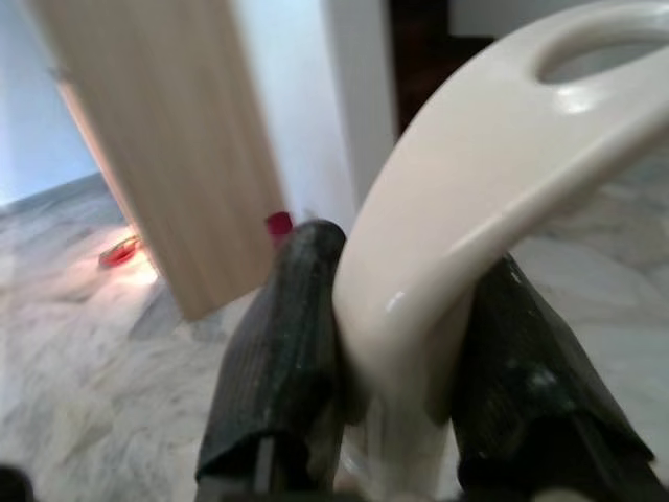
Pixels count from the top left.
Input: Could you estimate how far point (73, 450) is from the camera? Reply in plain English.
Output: It's about 1.039 meters away.
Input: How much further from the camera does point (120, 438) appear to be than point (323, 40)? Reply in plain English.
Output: Just about 0.186 meters.
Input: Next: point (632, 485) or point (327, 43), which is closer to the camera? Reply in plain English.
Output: That would be point (632, 485).
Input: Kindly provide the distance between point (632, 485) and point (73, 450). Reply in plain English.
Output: Estimated: 1.271 meters.
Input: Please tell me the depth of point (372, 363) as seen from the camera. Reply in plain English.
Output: I'd say 0.064 meters.
